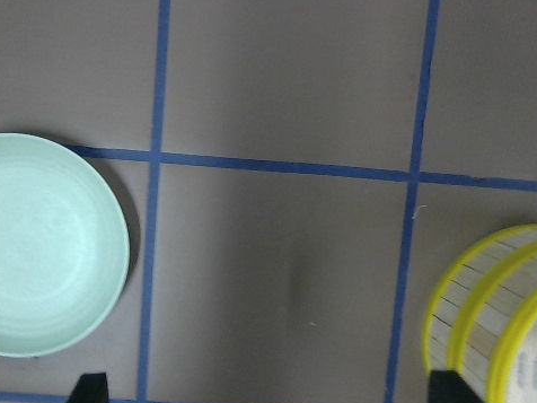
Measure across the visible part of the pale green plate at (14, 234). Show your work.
Physical size ≈ 20.3 cm
Edges: (14, 133), (14, 356)
Size in pixels = 356 - 133 = 223 px
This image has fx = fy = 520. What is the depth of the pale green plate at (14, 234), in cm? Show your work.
Distance = focal length × physical size / size in pixels = 520 × 20.3 / 223 = 47.3 cm
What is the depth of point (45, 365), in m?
0.502
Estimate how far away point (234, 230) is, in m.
0.493
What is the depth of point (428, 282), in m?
0.502
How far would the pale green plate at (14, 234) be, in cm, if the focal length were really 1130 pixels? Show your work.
Distance = focal length × physical size / size in pixels = 1130 × 20.3 / 223 = 102.9 cm
